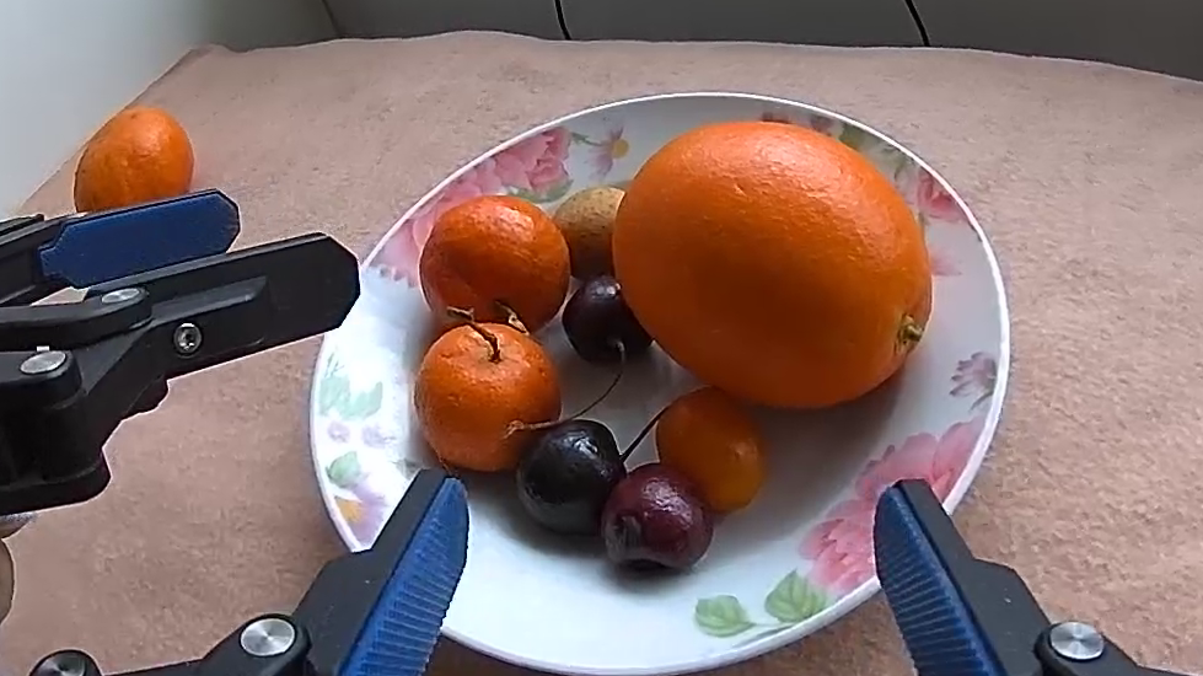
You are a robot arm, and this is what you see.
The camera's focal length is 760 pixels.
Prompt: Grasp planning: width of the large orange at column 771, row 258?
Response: 71 millimetres.

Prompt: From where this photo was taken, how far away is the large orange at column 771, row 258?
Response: 149 millimetres.

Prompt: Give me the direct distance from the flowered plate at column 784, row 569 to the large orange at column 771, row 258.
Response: 62 millimetres.

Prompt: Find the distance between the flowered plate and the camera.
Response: 142 millimetres.

